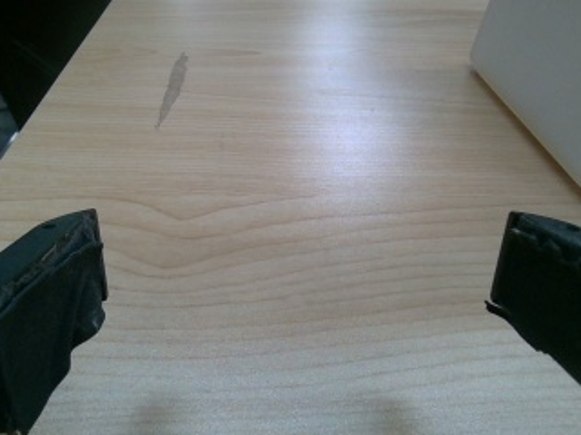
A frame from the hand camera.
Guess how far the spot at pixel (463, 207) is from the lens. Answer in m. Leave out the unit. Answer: 0.182
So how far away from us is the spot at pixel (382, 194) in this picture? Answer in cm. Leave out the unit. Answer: 18.3
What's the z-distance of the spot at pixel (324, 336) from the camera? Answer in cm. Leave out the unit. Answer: 13.1
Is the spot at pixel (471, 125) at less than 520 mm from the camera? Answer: Yes
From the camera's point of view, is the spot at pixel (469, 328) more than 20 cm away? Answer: No
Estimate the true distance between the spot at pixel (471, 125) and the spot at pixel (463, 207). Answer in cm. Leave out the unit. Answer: 7.4
